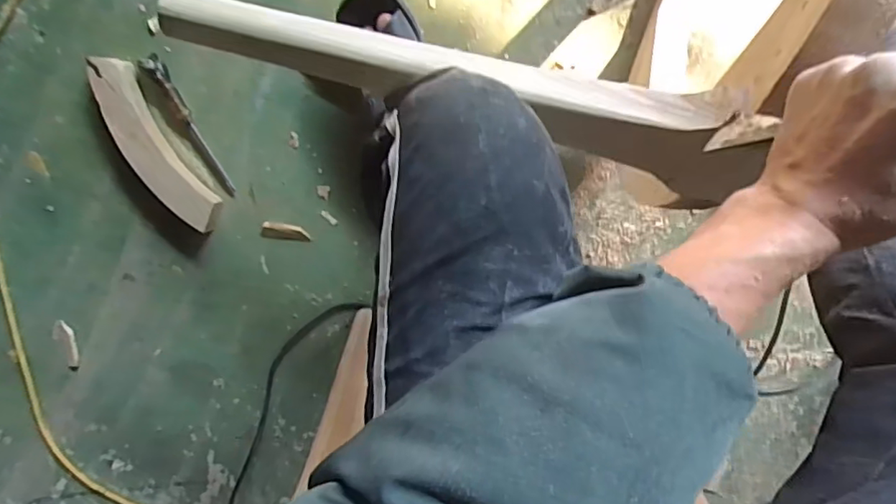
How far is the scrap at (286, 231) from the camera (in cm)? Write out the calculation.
Edge pixels: (260, 231), (311, 237)
Real size ≈ 7.6 cm
Size in the image = √((311 - 260)² + (237 - 231)²) = 51 px
Focal length ≈ 570 px
Distance from the camera = focal length × real size / size in the image = 570 × 7.6 / 51 = 84.9 cm
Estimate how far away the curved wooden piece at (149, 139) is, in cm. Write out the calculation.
Edge pixels: (91, 55), (207, 232)
Real size ≈ 30.9 cm
Size in the image = √((207 - 91)² + (232 - 55)²) = 212 px
Distance from the camera = focal length × real size / size in the image = 570 × 30.9 / 212 = 83.1 cm
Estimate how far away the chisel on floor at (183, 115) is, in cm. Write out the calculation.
Edge pixels: (142, 58), (235, 192)
Real size ≈ 24.0 cm
Size in the image = √((235 - 142)² + (192 - 58)²) = 163 px
Distance from the camera = focal length × real size / size in the image = 570 × 24.0 / 163 = 83.9 cm
